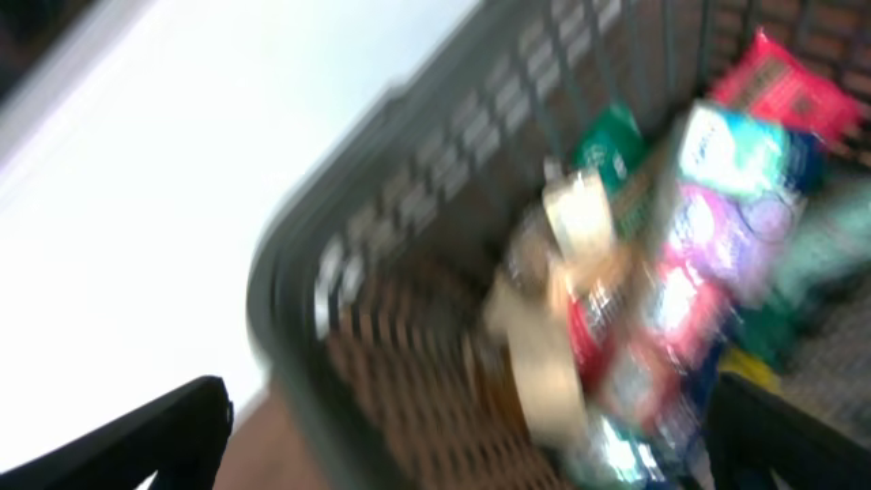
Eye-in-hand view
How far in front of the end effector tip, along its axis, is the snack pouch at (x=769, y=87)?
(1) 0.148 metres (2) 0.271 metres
(2)
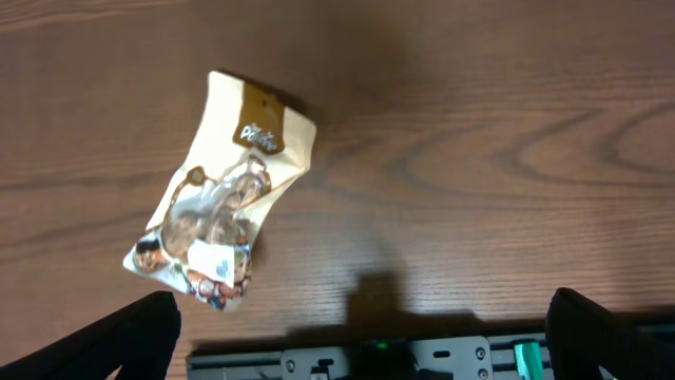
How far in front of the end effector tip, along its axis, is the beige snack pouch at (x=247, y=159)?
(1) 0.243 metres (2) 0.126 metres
(1)
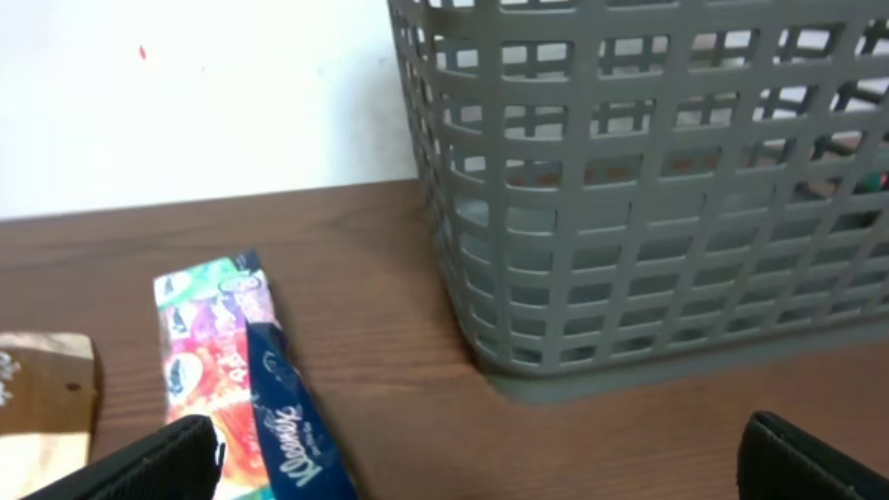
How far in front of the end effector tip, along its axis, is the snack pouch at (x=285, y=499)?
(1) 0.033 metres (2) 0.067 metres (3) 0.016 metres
(2)
